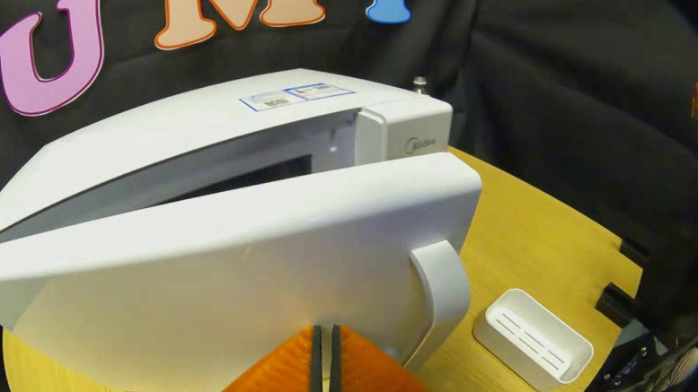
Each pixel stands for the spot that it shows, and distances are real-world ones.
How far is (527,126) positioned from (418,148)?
804mm

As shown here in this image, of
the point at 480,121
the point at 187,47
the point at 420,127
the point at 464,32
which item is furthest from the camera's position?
the point at 480,121

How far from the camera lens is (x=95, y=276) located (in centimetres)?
7.4

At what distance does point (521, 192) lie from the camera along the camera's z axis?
52.5 cm

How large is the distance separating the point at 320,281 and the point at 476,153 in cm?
100.2

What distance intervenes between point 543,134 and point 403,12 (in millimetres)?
626

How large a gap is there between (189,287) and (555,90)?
42.90 inches

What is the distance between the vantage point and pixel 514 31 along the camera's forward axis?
636 mm

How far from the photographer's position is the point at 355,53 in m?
0.628

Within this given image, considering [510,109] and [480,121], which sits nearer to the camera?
[510,109]

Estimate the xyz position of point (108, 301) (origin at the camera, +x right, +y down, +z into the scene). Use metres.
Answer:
(-0.101, 0.050, 0.081)

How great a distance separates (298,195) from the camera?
105 millimetres

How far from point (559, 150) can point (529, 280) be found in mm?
790

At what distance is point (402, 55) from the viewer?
681 millimetres

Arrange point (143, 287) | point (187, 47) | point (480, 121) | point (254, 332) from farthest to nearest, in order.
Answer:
point (480, 121) > point (187, 47) > point (254, 332) > point (143, 287)

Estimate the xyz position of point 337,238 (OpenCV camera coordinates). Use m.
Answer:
(-0.004, 0.018, 0.105)

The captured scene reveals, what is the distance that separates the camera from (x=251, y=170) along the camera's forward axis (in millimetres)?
174

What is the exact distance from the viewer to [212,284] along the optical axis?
0.095m

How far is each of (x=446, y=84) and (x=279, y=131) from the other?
0.833m

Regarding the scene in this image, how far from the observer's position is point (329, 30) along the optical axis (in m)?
0.558

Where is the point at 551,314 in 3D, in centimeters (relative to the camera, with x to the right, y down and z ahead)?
(23.4, 14.6, 23.9)

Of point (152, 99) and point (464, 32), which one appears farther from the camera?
point (464, 32)

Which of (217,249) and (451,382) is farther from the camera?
(451,382)
